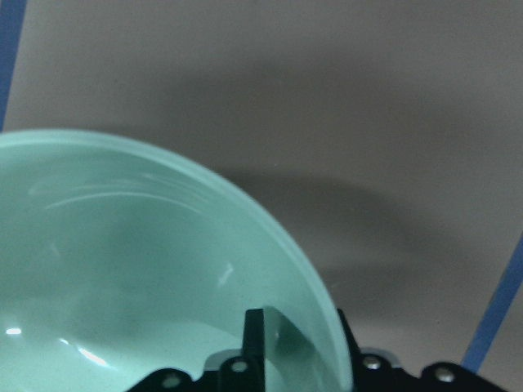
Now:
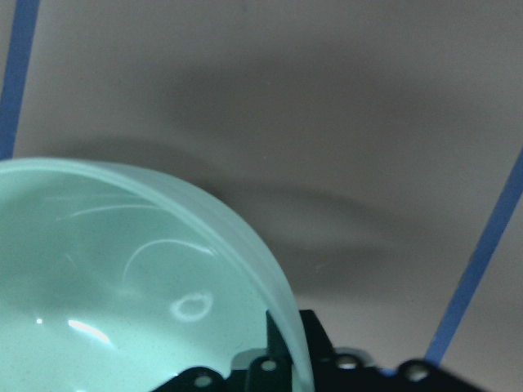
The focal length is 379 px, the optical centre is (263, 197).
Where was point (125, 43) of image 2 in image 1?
[121, 40]
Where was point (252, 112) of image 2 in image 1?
[261, 115]
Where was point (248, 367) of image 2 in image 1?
on the gripper
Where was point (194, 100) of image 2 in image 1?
[197, 102]
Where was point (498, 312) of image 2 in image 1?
out of view
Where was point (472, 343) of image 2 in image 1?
[504, 368]
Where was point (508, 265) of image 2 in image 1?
out of view
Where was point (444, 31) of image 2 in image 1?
[473, 25]
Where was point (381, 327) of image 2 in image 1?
[403, 352]
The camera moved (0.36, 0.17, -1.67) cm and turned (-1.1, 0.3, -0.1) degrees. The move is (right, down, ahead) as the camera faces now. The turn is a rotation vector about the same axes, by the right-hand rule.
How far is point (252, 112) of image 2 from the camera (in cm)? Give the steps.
Match in image 1: (261, 115)
Lens distortion: small
Corrected for the turn = (261, 115) rotated by (1.1, -0.3, 0.1) degrees = (259, 107)
Parallax in x = 259 - 252 = 7 px, too small to triangulate
Estimated depth ≈ 17.1 cm
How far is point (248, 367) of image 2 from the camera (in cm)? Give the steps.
Match in image 1: it moves with the camera, so can't triangulate
Estimated depth ≈ 11.5 cm
